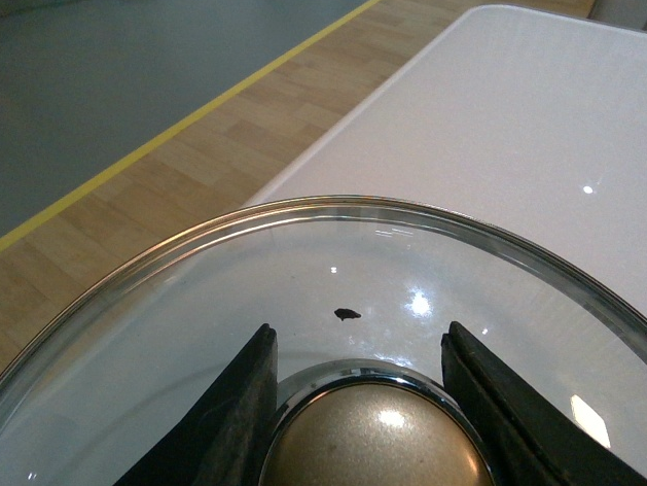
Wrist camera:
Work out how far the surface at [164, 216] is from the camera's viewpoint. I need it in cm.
134.5 centimetres
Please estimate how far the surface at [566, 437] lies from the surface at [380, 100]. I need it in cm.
33.7 centimetres
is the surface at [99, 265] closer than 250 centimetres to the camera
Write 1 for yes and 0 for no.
1
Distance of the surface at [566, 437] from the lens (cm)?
6.4 centimetres
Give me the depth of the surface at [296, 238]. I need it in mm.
189 millimetres
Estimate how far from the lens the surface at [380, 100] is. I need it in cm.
36.3 centimetres
